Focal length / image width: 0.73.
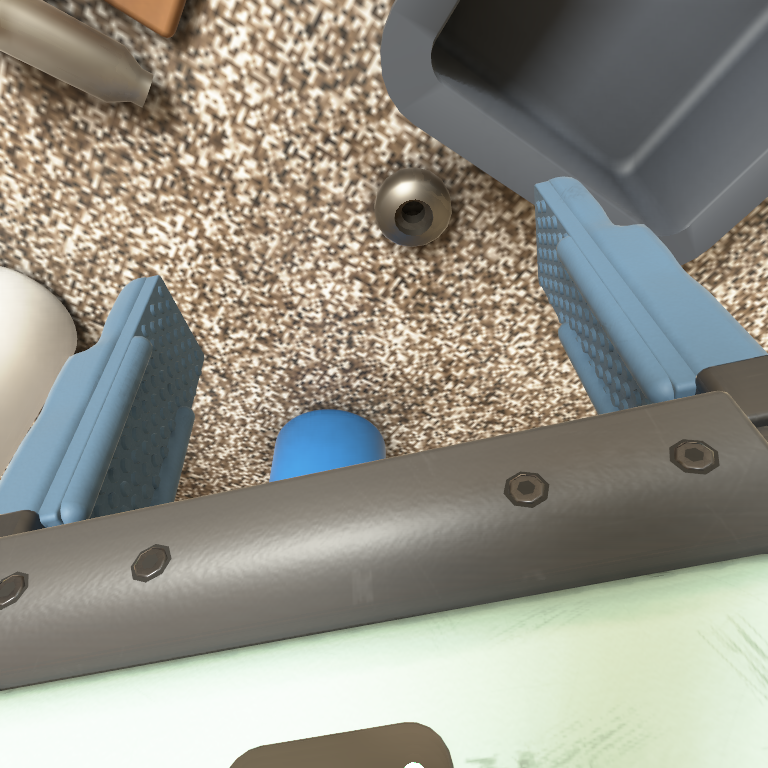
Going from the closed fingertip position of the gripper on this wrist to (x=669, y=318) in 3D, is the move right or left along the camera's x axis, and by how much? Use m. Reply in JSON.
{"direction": "right", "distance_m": 0.053}

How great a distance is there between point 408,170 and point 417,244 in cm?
3.0

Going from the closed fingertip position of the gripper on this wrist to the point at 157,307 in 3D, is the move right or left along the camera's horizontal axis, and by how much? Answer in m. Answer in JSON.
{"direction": "left", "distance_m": 0.048}

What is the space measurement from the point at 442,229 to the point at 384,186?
1.17 inches

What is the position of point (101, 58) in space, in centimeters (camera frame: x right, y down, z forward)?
(-9.3, -10.8, 18.9)

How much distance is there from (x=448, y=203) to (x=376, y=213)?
0.097ft

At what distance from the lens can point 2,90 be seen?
0.696 ft

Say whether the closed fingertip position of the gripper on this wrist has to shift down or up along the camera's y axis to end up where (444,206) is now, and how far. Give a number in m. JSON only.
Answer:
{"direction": "up", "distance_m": 0.044}

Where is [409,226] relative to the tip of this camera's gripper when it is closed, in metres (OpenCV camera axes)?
(0.018, -0.038, 0.090)

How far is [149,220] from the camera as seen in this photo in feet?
0.814

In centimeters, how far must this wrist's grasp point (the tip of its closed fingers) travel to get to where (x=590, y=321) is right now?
6.3

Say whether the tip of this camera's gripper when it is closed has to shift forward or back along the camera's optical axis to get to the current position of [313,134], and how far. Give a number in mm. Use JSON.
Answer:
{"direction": "forward", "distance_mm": 74}

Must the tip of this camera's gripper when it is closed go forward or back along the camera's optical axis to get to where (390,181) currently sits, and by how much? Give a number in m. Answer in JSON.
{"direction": "forward", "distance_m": 0.078}

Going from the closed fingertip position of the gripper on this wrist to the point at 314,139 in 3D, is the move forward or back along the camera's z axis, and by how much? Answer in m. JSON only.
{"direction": "forward", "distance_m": 0.075}

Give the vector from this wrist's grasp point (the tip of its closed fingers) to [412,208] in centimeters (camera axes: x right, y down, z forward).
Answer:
(2.0, -4.7, 9.5)

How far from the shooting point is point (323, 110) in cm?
21.9

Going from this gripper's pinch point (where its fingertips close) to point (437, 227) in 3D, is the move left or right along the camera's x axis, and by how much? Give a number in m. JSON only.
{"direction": "right", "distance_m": 0.030}

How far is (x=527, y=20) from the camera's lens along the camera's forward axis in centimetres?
19.7

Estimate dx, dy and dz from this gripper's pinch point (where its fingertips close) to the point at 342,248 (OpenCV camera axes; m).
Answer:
(-0.011, -0.033, 0.108)

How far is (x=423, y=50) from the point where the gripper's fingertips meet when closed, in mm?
66
